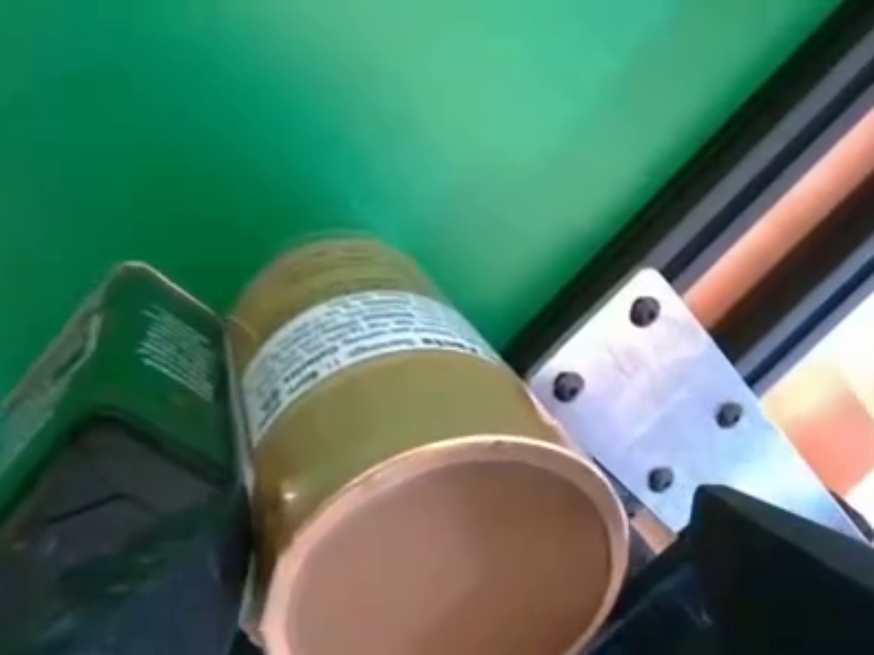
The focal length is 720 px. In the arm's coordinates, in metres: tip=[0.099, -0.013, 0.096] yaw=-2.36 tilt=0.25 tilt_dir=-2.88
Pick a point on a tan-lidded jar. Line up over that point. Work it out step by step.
Tan-lidded jar: at (428, 578)
Where the gripper would land: (366, 287)
Error right in the picture: about -0.009 m (measured parallel to the ground, though from here the point appears right of the landing spot)
Error up in the picture: about -0.005 m
Picture right, in the arm's axes = (cos(yaw), sin(yaw)) = (cos(-2.36), sin(-2.36)) = (-0.710, -0.704)
Picture up, in the arm's axes = (-sin(yaw), cos(yaw)) = (0.704, -0.710)
Move = error right * picture right + error up * picture up = -0.009 * (-0.710, -0.704) + (-0.005) * (0.704, -0.710) = (0.003, 0.010) m
Target = tip + move = (0.099, -0.013) + (0.003, 0.010) = (0.102, -0.003) m
Distance to move = sqrt(0.003^2 + 0.010^2) = 0.010 m
Lined up to begin with (within 0.02 m)? 0.010 < 0.02, so yes
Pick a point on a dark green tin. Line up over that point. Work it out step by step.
Dark green tin: at (98, 432)
Where the gripper would land: (366, 287)
Error right in the picture: about -0.057 m
Error up in the picture: about 0.008 m (measured parallel to the ground, though from here the point appears below the landing spot)
Picture right, in the arm's axes = (cos(yaw), sin(yaw)) = (cos(-2.36), sin(-2.36)) = (-0.710, -0.704)
Picture up, in the arm's axes = (-sin(yaw), cos(yaw)) = (0.704, -0.710)
Move = error right * picture right + error up * picture up = -0.057 * (-0.710, -0.704) + 0.008 * (0.704, -0.710) = (0.046, 0.034) m
Target = tip + move = (0.099, -0.013) + (0.046, 0.034) = (0.145, 0.021) m
Distance to move = sqrt(0.046^2 + 0.034^2) = 0.057 m
Lined up to begin with (within 0.02 m)? 0.057 >= 0.02, so no
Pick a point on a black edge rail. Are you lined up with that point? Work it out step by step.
Black edge rail: at (680, 244)
Where the gripper would land: (366, 287)
Error right in the picture: about 0.088 m
Error up in the picture: about 0.011 m
Picture right, in the arm's axes = (cos(yaw), sin(yaw)) = (cos(-2.36), sin(-2.36)) = (-0.710, -0.704)
Picture up, in the arm's axes = (-sin(yaw), cos(yaw)) = (0.704, -0.710)
Move = error right * picture right + error up * picture up = 0.088 * (-0.710, -0.704) + 0.011 * (0.704, -0.710) = (-0.055, -0.070) m
Target = tip + move = (0.099, -0.013) + (-0.055, -0.070) = (0.044, -0.083) m
Distance to move = sqrt((-0.055)^2 + (-0.070)^2) = 0.089 m
Lined up (within 0.02 m)? 0.089 >= 0.02, so no
